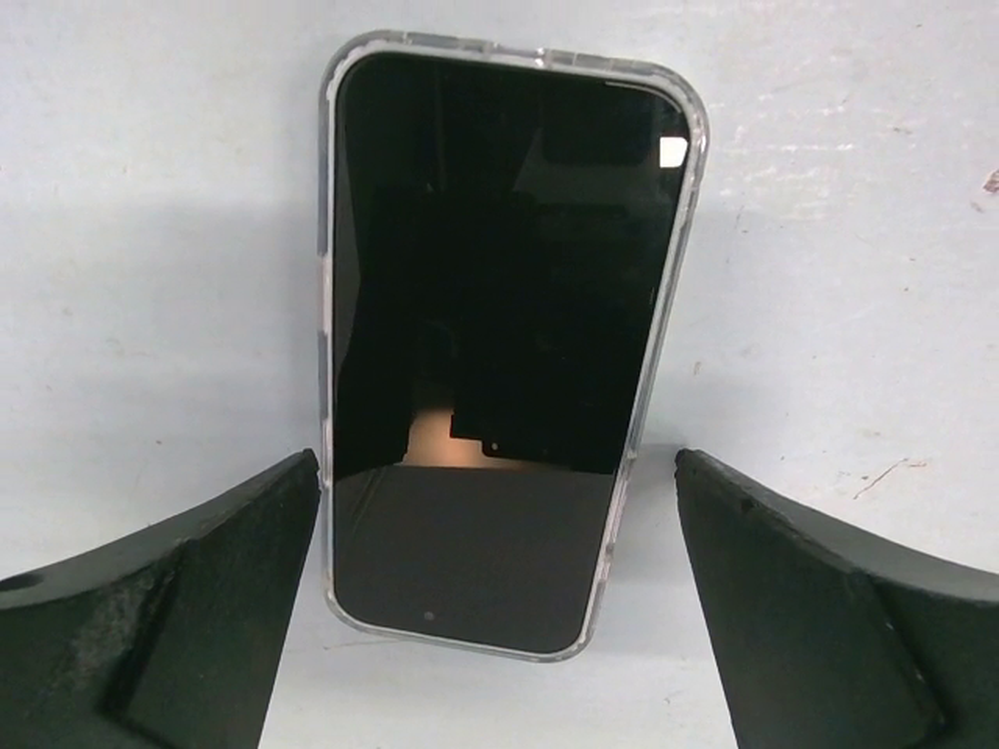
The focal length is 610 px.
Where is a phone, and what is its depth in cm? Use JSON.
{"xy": [511, 191], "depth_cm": 12.2}
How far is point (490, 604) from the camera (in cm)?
16.7
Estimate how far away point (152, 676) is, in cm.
7.7
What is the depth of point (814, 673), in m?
0.084
